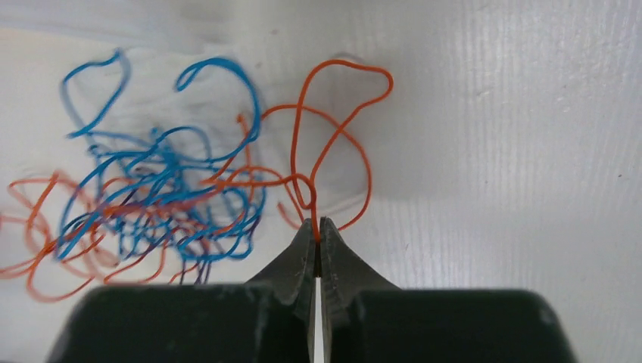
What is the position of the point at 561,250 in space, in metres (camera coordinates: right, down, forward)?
(0.119, 0.033, 0.154)

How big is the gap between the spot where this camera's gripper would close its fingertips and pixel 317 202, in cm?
2.8

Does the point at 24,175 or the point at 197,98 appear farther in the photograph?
the point at 24,175

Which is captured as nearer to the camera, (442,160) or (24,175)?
(442,160)

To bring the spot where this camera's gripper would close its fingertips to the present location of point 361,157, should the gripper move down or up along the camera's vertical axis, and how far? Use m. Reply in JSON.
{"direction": "up", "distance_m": 0.030}

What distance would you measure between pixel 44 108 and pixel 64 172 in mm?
42

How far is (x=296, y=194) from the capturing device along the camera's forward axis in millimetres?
178

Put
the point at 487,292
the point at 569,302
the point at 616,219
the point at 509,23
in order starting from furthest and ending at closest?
1. the point at 569,302
2. the point at 616,219
3. the point at 509,23
4. the point at 487,292

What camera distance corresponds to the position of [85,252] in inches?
9.51

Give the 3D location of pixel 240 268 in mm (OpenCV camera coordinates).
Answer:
(-49, 56, 211)

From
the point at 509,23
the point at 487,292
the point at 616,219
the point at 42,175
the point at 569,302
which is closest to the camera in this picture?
the point at 487,292

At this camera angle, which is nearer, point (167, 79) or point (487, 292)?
point (487, 292)

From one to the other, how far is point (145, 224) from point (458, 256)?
0.189 m

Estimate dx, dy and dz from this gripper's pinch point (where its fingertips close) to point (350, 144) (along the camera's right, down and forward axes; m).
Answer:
(0.018, -0.036, 0.008)

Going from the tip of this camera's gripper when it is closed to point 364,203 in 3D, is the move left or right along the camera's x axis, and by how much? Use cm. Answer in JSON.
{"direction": "right", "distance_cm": 2.7}

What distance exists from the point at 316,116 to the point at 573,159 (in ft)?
0.374

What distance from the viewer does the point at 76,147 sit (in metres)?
0.202

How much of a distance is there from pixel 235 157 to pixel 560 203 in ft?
0.526

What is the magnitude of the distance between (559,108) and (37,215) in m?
0.326

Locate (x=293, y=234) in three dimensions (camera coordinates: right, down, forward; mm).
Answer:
(-13, 31, 190)

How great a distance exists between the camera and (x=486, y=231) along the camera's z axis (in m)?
0.160

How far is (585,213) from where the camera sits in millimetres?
144

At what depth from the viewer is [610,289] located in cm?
15.6

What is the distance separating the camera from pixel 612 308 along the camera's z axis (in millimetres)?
161

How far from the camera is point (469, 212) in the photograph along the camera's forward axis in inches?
6.22

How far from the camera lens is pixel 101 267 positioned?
24.4 cm

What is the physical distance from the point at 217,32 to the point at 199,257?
0.137 m
